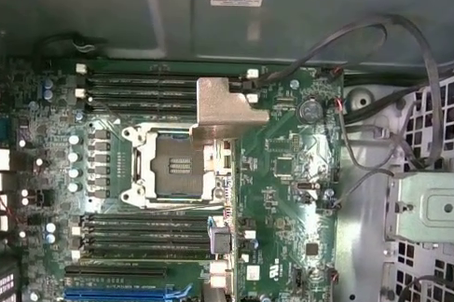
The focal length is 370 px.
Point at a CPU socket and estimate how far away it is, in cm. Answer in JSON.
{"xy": [172, 173], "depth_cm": 32.2}
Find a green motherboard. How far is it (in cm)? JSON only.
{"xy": [116, 249], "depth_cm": 32.6}
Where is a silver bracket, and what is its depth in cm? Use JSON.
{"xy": [439, 207], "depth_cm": 25.1}
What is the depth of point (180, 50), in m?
0.299
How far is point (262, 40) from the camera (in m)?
0.274
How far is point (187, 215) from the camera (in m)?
0.326
